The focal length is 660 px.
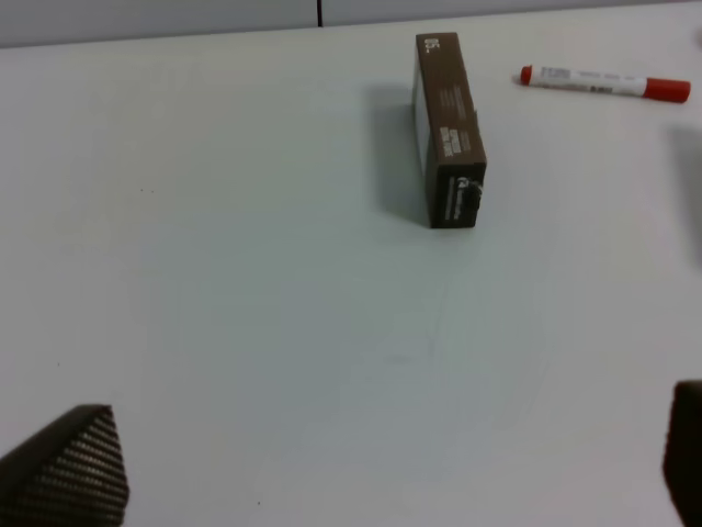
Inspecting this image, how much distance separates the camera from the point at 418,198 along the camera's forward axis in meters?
0.501

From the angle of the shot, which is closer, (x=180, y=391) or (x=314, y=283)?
(x=180, y=391)

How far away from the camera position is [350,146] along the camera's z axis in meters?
0.535

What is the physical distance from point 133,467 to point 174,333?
3.43 inches

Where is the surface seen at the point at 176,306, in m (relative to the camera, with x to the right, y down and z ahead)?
(-0.118, 0.026, 0.436)

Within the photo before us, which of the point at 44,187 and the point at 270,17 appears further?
the point at 270,17

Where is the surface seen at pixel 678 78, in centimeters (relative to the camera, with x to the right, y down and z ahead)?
(28.5, -16.7, 59.5)

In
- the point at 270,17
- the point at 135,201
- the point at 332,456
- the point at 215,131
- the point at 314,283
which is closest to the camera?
the point at 332,456

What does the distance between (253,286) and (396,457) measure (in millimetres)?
150

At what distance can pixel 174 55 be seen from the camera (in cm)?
60.2

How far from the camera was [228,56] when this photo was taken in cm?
60.2

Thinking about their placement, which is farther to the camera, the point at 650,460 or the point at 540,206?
the point at 540,206

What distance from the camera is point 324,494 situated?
363 millimetres

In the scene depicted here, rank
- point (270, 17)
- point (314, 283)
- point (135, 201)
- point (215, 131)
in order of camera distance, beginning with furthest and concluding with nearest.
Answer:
point (270, 17) > point (215, 131) > point (135, 201) > point (314, 283)

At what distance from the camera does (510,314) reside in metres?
0.438

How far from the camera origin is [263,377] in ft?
1.333

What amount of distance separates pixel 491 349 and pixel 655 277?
133mm

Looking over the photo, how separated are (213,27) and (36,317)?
322 millimetres

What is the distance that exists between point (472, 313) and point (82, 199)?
0.294 metres

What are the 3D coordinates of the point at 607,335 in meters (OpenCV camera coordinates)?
(0.161, 0.044, 0.430)

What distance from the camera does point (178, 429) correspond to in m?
0.385

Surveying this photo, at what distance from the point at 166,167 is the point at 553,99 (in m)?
0.328

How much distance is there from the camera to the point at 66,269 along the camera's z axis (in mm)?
453
